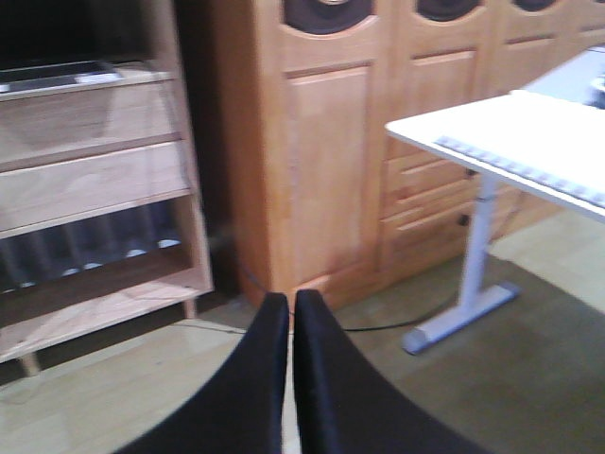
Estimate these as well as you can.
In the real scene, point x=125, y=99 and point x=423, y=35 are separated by 77.7cm, point to point.
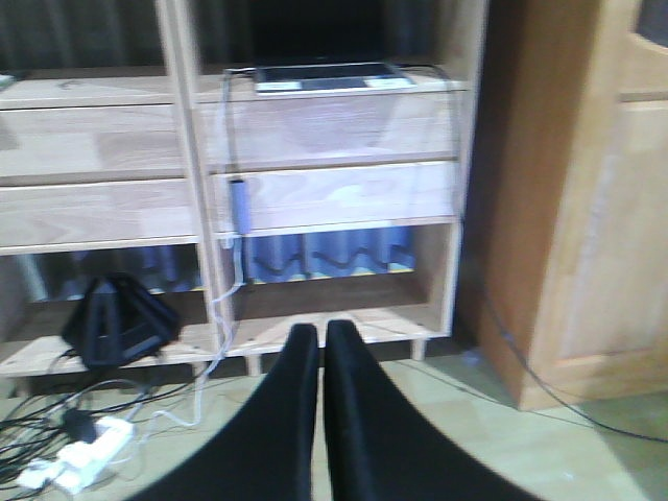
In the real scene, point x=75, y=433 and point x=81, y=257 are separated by 51.1cm, point to point.
